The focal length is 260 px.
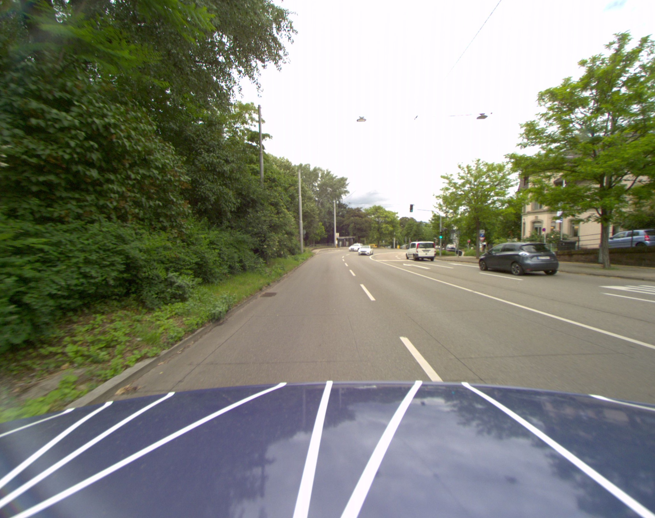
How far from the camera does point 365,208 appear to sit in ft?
249

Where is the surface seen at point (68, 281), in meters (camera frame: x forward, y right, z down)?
(3.63, -3.51, 0.31)

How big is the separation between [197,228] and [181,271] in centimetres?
256

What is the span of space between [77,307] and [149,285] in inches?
48.6

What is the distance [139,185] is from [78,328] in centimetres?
270

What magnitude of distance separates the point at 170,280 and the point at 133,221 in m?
1.40

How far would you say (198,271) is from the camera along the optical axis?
6.78 metres

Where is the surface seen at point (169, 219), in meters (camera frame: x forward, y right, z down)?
(6.23, -3.73, -0.94)

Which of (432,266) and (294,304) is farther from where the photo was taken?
(432,266)

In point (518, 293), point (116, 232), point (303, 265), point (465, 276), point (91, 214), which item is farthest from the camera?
point (303, 265)

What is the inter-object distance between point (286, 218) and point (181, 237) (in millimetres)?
7981

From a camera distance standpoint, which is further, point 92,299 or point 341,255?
point 341,255

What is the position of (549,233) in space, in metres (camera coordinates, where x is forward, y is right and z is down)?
(31.06, 26.42, -3.10)

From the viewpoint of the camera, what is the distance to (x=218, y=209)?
9.96 metres

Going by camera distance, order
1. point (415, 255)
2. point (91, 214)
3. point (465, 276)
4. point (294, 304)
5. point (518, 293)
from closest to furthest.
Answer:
point (91, 214)
point (294, 304)
point (518, 293)
point (465, 276)
point (415, 255)

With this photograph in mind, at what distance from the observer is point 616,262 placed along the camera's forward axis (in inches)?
560

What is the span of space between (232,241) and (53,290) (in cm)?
629

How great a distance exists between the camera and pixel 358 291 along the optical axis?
984cm

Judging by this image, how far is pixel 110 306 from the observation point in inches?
195

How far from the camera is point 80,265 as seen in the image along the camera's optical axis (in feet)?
12.6

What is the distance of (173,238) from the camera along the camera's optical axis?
5.74 meters

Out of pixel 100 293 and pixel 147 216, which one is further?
pixel 147 216

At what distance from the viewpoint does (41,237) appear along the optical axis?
3858mm
